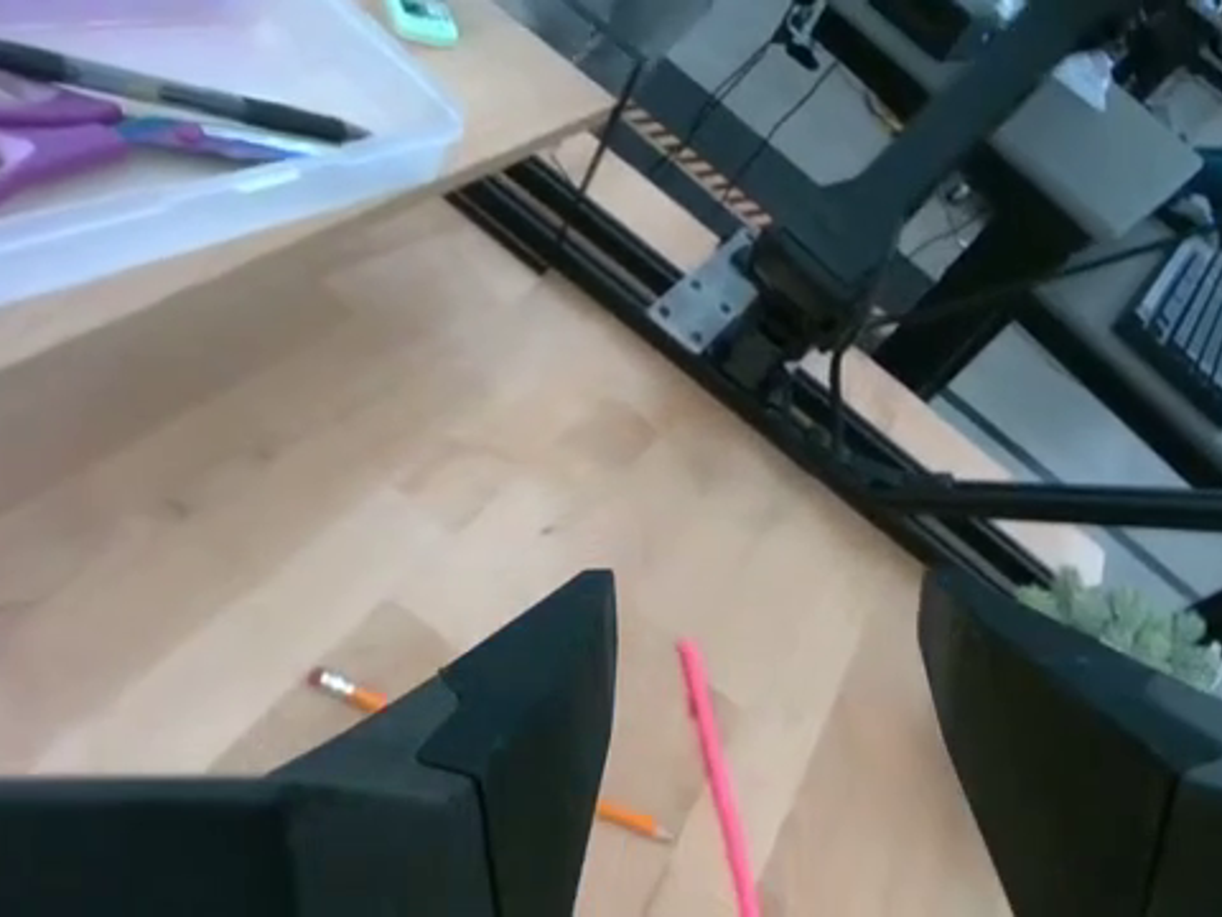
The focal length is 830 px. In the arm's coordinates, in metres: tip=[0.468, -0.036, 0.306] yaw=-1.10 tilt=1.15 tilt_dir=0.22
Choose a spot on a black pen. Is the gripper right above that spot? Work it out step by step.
Black pen: pixel (159, 92)
Where the gripper would land: below the image
Error right in the image: about -0.168 m
Error up in the image: about 0.247 m
Image right, in the arm's axes = (cos(yaw), sin(yaw)) = (cos(-1.10), sin(-1.10)) = (0.454, -0.891)
Image up, in the arm's axes = (-sin(yaw), cos(yaw)) = (0.891, 0.454)
Move = error right * image right + error up * image up = -0.168 * (0.454, -0.891) + 0.247 * (0.891, 0.454) = (0.144, 0.262) m
New position = tip + move = (0.468, -0.036) + (0.144, 0.262) = (0.612, 0.226) m
Length of the move = sqrt(0.144^2 + 0.262^2) = 0.299 m
Lined up (within 0.02 m)? 0.299 >= 0.02, so no
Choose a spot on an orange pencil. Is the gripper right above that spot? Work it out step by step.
Orange pencil: pixel (350, 689)
Where the gripper would land: below the image
Error right in the image: about -0.028 m
Error up in the image: about 0.117 m
Image right, in the arm's axes = (cos(yaw), sin(yaw)) = (cos(-1.10), sin(-1.10)) = (0.454, -0.891)
Image up, in the arm's axes = (-sin(yaw), cos(yaw)) = (0.891, 0.454)
Move = error right * image right + error up * image up = -0.028 * (0.454, -0.891) + 0.117 * (0.891, 0.454) = (0.092, 0.078) m
New position = tip + move = (0.468, -0.036) + (0.092, 0.078) = (0.560, 0.042) m
Length of the move = sqrt(0.092^2 + 0.078^2) = 0.121 m
Lined up (within 0.02 m)? 0.121 >= 0.02, so no
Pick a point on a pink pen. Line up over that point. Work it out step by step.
Pink pen: pixel (726, 813)
Where the gripper would land: below the image
Error right in the image: about 0.169 m
Error up in the image: about 0.096 m
Image right, in the arm's axes = (cos(yaw), sin(yaw)) = (cos(-1.10), sin(-1.10)) = (0.454, -0.891)
Image up, in the arm's axes = (-sin(yaw), cos(yaw)) = (0.891, 0.454)
Move = error right * image right + error up * image up = 0.169 * (0.454, -0.891) + 0.096 * (0.891, 0.454) = (0.162, -0.107) m
New position = tip + move = (0.468, -0.036) + (0.162, -0.107) = (0.630, -0.143) m
Length of the move = sqrt(0.162^2 + (-0.107)^2) = 0.194 m
Lined up already (within 0.02 m)? 0.194 >= 0.02, so no
